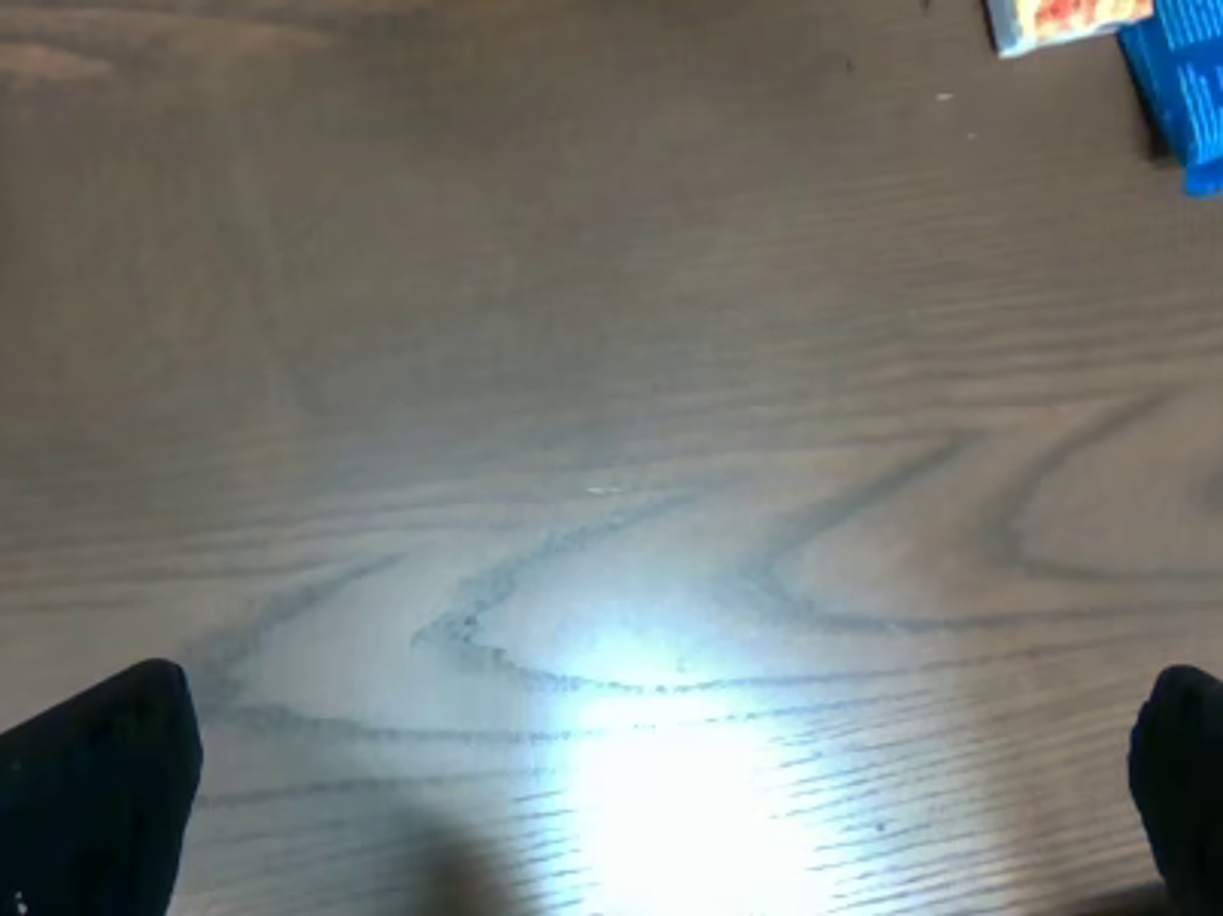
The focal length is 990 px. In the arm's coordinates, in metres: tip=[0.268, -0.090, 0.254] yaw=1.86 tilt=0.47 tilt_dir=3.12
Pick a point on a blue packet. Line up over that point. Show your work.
Blue packet: pixel (1203, 53)
Spot straight below the gripper: (545, 455)
Error right in the image ≈ 0.241 m
Error up in the image ≈ 0.151 m
Image right, in the arm's axes = (cos(yaw), sin(yaw)) = (cos(1.86), sin(1.86)) = (-0.285, 0.958)
Image up, in the arm's axes = (-sin(yaw), cos(yaw)) = (-0.958, -0.285)
Move = error right × image right + error up × image up = 0.241 × (-0.285, 0.958) + 0.151 × (-0.958, -0.285) = (-0.213, 0.188) m
Target = tip + move = (0.268, -0.090) + (-0.213, 0.188) = (0.055, 0.098) m
Distance to move = √((-0.213)² + 0.188²) = 0.284 m
Lined up before the move (within 0.02 m)? 0.284 ≥ 0.02, so no
